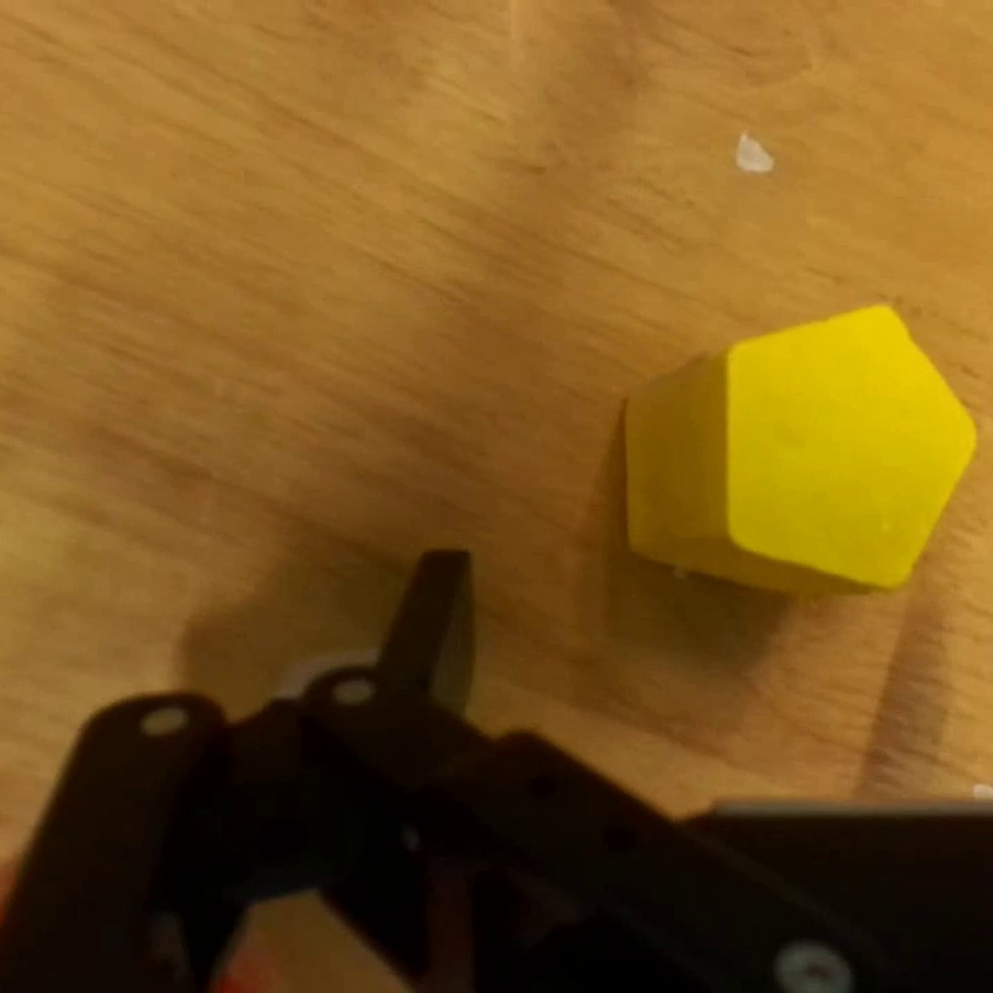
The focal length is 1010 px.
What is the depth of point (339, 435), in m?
0.166
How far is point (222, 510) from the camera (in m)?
0.161
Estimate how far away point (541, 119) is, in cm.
18.0
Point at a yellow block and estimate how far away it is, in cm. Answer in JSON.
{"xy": [841, 450], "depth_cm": 13.9}
